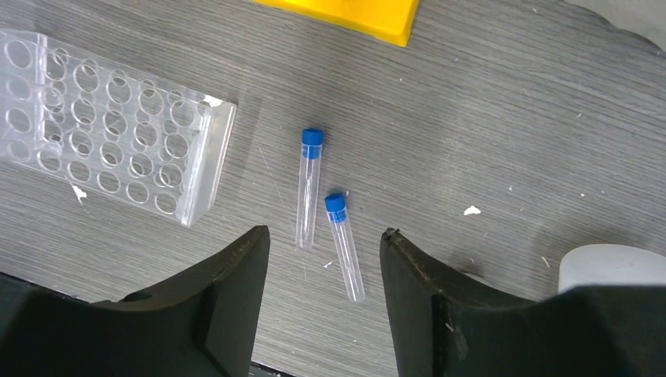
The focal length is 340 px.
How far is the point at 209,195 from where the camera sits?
226 millimetres

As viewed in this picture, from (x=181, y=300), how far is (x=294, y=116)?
16.3 cm

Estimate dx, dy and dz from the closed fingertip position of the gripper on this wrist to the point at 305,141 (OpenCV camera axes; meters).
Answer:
(-0.012, -0.049, 0.059)

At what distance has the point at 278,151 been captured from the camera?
0.22m

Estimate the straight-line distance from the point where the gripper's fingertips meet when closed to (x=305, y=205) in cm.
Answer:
8.5

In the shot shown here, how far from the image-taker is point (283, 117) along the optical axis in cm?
21.6

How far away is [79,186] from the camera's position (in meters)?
0.25

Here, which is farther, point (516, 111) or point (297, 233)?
point (297, 233)

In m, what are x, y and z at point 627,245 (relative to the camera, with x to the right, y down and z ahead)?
(0.197, 0.035, 0.221)

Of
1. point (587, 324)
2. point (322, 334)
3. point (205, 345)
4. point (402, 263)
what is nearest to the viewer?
point (587, 324)

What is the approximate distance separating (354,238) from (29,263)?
10.55 inches

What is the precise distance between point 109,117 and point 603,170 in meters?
0.31

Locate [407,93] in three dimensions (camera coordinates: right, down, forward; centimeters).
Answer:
(4.7, -5.9, 20.3)

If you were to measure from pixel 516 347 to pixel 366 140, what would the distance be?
0.579 feet

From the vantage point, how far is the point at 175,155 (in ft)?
0.66

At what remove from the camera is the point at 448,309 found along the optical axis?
0.210 feet

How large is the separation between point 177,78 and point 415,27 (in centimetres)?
14.8

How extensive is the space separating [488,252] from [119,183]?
24.6 cm

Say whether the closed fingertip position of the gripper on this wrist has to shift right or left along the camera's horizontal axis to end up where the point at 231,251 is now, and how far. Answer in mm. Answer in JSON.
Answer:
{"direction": "left", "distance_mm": 29}

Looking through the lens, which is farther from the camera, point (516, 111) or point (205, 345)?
point (516, 111)

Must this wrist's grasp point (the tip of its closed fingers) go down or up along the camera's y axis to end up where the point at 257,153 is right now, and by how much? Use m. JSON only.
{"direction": "up", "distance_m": 0.044}

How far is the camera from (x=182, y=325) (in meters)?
0.06

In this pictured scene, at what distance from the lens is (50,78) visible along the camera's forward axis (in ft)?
0.71

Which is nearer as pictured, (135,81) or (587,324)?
(587,324)

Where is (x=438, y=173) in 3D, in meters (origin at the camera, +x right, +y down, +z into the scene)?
(0.070, -0.012, 0.218)

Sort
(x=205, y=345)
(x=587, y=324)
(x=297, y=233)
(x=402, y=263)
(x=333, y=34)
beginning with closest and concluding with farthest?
(x=587, y=324)
(x=205, y=345)
(x=402, y=263)
(x=333, y=34)
(x=297, y=233)

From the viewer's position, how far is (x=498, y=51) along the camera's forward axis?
0.626 feet
